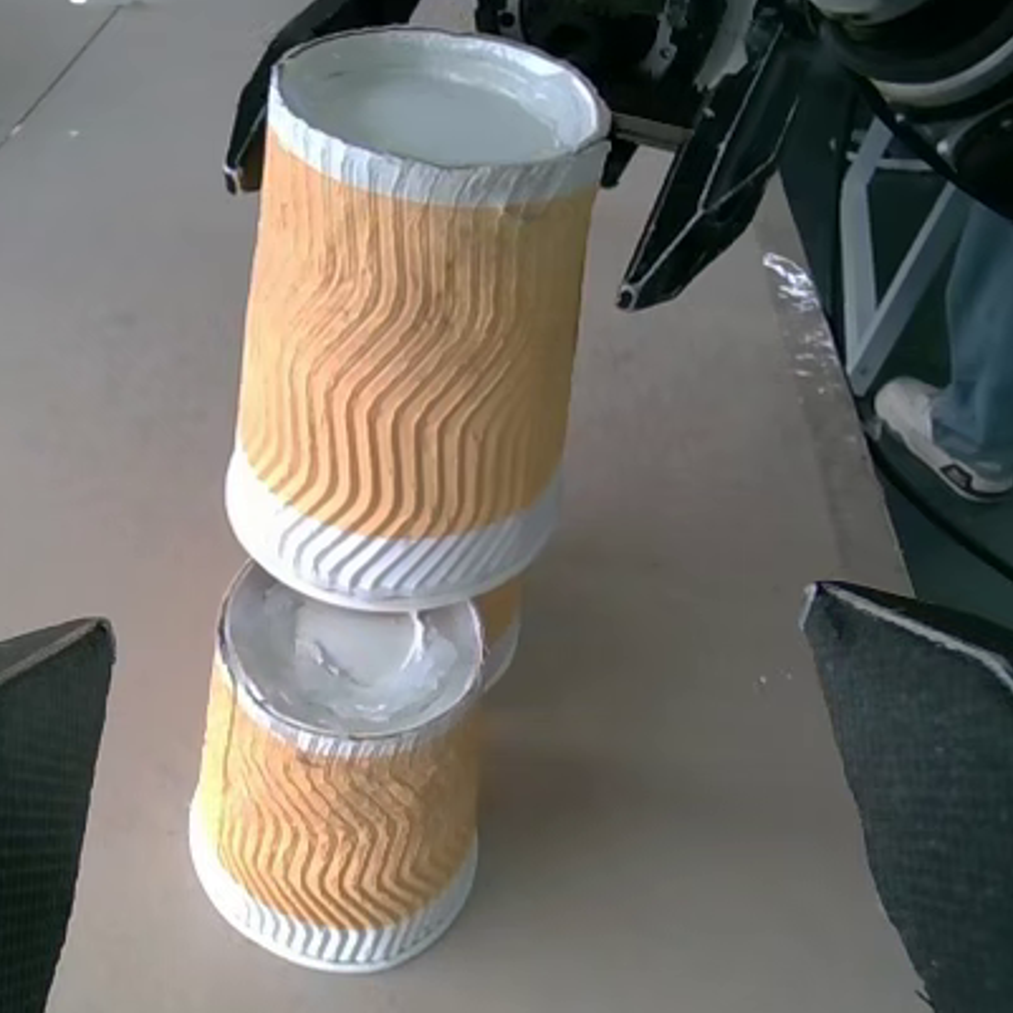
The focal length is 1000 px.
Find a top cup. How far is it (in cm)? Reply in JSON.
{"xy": [433, 167], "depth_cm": 13.5}
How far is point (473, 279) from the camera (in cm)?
14.5
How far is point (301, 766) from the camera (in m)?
0.179
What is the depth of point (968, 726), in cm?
7.4
